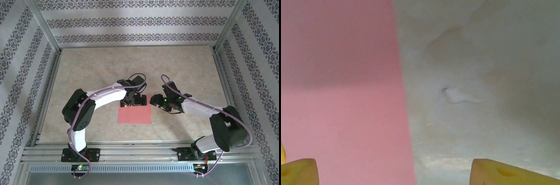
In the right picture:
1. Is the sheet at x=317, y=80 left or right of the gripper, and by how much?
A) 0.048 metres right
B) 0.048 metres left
B) 0.048 metres left
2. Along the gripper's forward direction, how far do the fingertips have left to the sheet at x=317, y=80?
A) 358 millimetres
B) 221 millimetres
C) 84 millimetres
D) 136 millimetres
C) 84 millimetres
